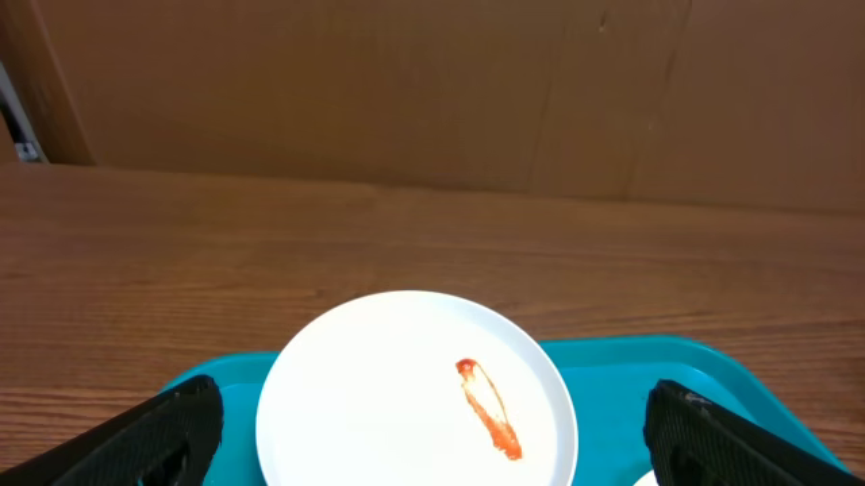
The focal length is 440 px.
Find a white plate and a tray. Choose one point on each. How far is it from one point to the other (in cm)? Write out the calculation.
White plate: pixel (368, 420), depth ~ 27.8 cm
Tray: pixel (611, 366), depth ~ 34.7 cm
Difference across the image ~ 18.3 cm
Depth difference = 34.7 - 27.8 = 6.9 cm
Distance = sqrt(difference across the image**2 + depth difference**2) = sqrt(18.3**2 + 6.9**2) = 19.6 cm
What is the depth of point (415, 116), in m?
0.581
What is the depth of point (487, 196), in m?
0.614
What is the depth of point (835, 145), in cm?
60.0
